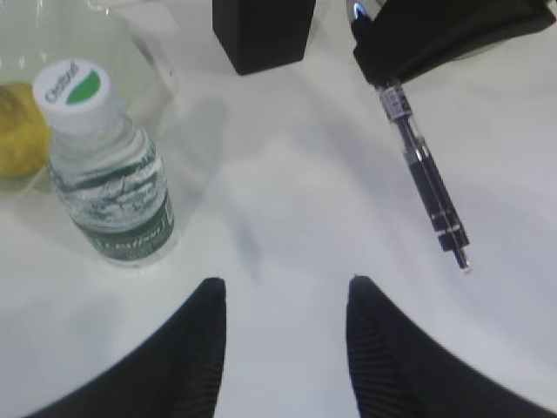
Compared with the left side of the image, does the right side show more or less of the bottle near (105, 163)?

less

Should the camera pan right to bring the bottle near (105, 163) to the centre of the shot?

no

